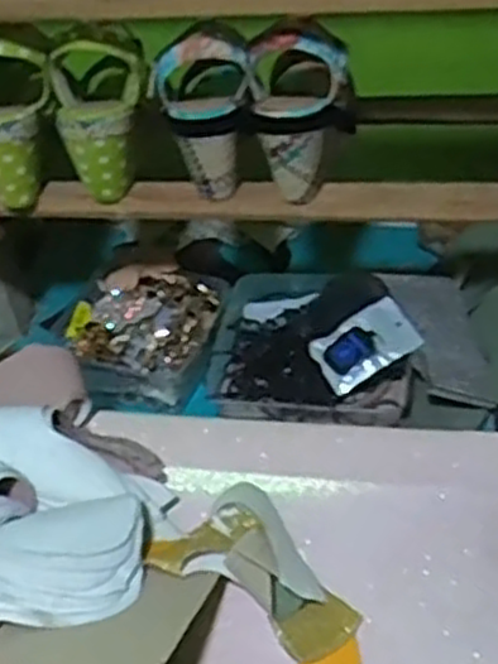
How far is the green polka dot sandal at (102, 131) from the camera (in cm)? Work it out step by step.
Opposite edges: (112, 43), (95, 200)
Actual span ≈ 13.7 cm
Apparent span = √((112 - 95)² + (200 - 43)²) = 158 px
Focal length ≈ 900 px
Depth = focal length × actual span / apparent span = 900 × 13.7 / 158 = 78.0 cm
